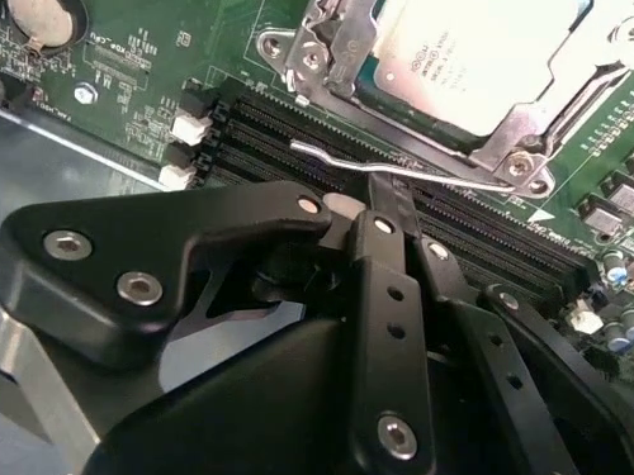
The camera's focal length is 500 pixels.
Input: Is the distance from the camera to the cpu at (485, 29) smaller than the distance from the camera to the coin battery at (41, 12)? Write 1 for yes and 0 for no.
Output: 1
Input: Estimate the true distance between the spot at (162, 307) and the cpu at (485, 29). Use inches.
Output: 4.1
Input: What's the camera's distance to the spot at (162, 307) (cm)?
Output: 7.1
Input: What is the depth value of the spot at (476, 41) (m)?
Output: 0.127
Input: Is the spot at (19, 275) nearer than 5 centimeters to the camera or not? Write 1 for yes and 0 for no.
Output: 0
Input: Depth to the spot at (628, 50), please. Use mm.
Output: 123
